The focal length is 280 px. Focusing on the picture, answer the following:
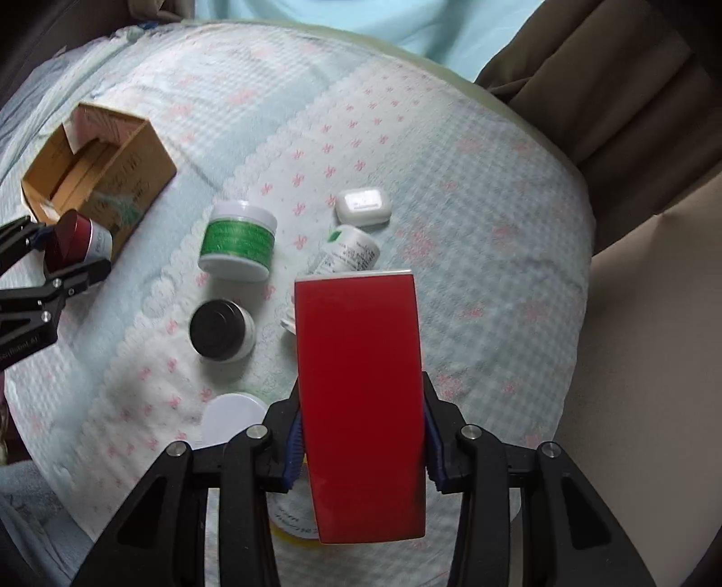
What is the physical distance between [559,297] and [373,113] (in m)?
0.374

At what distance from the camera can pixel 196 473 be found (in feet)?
0.197

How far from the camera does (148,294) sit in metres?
0.243

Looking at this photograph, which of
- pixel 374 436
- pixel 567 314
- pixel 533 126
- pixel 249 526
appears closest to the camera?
pixel 249 526

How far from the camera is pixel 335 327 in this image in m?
0.088

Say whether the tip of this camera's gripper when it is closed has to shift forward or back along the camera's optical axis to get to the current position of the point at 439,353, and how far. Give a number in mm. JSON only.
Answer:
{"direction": "forward", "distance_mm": 142}

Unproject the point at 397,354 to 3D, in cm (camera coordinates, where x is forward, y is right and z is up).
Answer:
(8.7, 1.2, -1.4)

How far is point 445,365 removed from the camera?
0.269 m

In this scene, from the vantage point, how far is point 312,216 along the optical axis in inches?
11.20

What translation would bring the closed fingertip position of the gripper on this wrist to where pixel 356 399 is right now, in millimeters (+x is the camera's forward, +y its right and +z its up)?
(-44, -3, 8)

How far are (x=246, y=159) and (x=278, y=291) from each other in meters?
0.181

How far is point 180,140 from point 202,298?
24.9 centimetres

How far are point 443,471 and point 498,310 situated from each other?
26.6cm

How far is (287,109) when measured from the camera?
1.017 ft

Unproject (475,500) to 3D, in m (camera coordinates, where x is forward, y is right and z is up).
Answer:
(0.050, 0.027, -0.045)

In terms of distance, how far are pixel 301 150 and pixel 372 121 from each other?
11.5 cm

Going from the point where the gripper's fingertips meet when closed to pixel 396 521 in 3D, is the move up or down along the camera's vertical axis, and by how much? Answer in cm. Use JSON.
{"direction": "down", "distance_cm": 3.8}

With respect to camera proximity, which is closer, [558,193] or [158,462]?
[158,462]

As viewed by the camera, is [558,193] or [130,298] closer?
[130,298]

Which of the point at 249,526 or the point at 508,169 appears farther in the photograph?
the point at 508,169

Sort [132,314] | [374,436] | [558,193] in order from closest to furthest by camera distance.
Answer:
[374,436], [132,314], [558,193]

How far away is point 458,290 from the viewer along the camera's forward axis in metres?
0.289

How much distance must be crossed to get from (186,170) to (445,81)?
0.467m

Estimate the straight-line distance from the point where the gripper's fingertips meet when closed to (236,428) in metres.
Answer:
0.141

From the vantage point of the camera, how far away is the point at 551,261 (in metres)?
0.325

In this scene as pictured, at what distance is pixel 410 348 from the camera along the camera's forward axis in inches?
3.44

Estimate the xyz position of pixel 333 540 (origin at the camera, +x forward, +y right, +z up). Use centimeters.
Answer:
(7.6, -1.0, -8.6)
